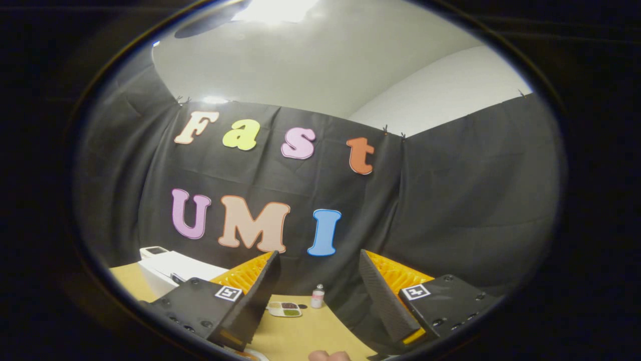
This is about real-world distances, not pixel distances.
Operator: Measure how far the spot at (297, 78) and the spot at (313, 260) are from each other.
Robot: 238.6 centimetres
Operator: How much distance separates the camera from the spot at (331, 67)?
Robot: 152.1 centimetres
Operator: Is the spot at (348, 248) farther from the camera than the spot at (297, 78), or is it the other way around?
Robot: The spot at (297, 78)
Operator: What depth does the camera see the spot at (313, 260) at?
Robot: 83.6 centimetres
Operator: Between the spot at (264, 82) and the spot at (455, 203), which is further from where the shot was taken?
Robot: The spot at (264, 82)
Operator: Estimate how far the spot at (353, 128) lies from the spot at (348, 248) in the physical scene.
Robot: 90.7 centimetres
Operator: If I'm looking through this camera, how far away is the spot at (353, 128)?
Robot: 106.2 centimetres
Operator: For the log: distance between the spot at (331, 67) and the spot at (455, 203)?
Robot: 208.9 centimetres
